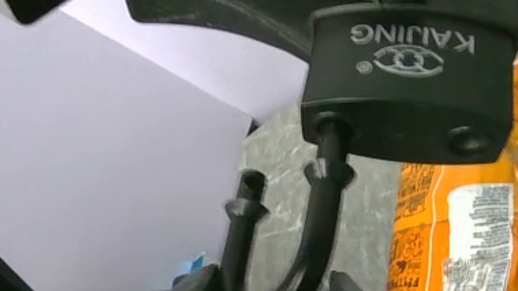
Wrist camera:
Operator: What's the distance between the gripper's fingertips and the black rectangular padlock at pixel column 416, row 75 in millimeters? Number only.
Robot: 66
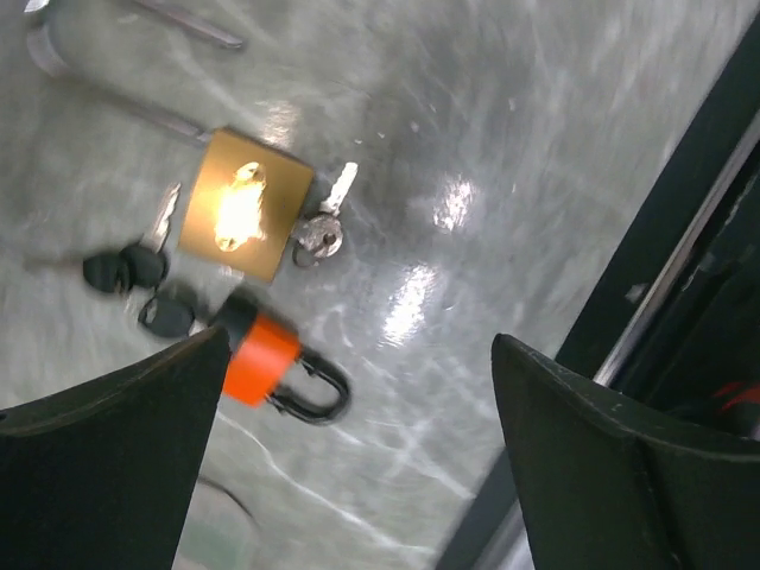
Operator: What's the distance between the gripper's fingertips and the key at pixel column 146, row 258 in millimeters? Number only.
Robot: 128
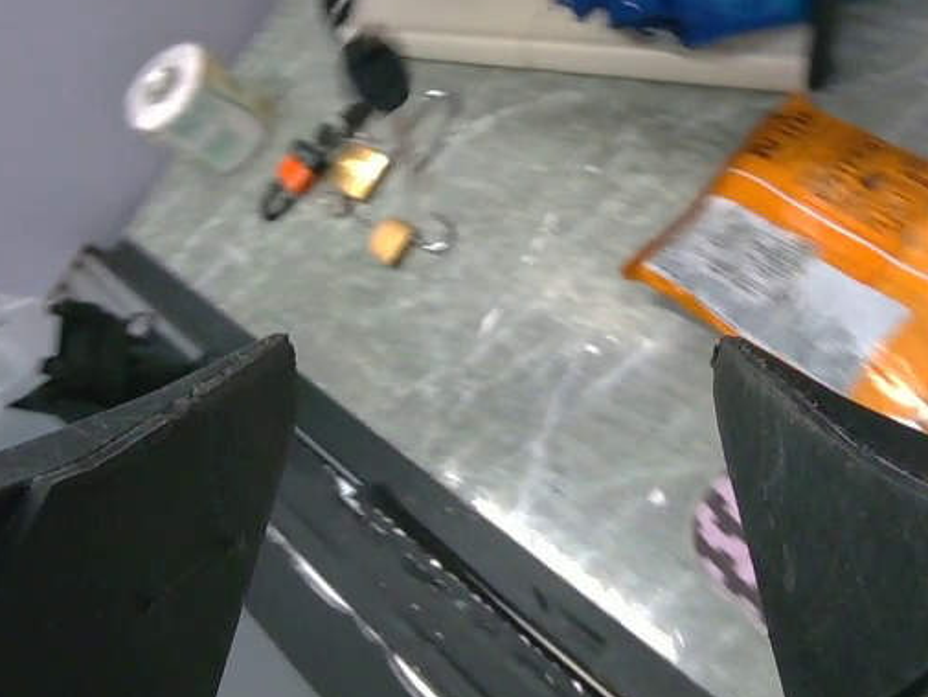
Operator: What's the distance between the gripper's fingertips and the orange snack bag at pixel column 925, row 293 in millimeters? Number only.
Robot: 311
